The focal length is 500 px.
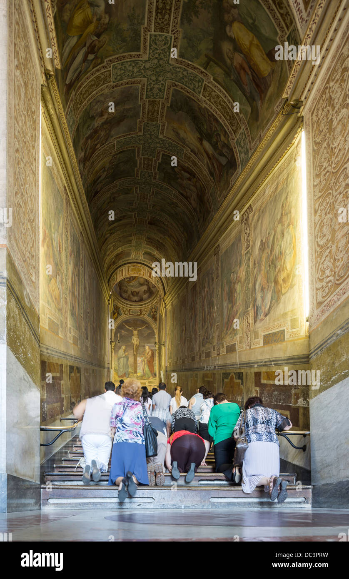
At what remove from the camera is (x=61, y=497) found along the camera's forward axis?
257 inches

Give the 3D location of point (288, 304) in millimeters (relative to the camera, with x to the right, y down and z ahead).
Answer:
(2162, 287, 9406)

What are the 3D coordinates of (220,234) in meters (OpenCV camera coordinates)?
(1.48, -1.79, 16.16)

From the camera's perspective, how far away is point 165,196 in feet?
70.4

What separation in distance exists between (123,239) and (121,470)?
897 inches

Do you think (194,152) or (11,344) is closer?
(11,344)

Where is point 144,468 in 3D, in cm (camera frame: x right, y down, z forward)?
(-38, 231, 643)

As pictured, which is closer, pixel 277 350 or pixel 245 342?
pixel 277 350

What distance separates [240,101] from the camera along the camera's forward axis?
12.4 m

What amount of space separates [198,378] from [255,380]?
8475 millimetres

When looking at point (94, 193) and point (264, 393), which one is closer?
point (264, 393)

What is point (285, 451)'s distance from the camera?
28.9ft

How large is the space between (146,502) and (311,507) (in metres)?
2.32

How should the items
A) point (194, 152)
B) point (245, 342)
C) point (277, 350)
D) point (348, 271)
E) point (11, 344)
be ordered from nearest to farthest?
point (11, 344), point (348, 271), point (277, 350), point (245, 342), point (194, 152)

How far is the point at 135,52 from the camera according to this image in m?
12.5

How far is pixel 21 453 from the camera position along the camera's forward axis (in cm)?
566

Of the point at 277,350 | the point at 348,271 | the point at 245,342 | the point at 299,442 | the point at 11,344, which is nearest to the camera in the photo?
the point at 11,344

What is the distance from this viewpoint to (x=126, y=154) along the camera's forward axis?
1795cm

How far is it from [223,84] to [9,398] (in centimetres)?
1013

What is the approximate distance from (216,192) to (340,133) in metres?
9.34

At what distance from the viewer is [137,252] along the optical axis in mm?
31812

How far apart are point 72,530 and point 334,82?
273 inches

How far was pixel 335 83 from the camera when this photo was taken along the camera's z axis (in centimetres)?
742
